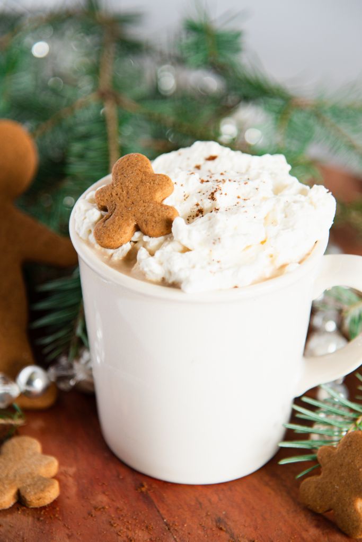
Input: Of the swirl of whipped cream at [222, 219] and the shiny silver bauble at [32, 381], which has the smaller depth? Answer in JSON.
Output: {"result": "swirl of whipped cream"}
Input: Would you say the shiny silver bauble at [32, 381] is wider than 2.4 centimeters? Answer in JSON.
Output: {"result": false}
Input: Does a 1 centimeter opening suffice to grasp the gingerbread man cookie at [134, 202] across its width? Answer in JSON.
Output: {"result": false}
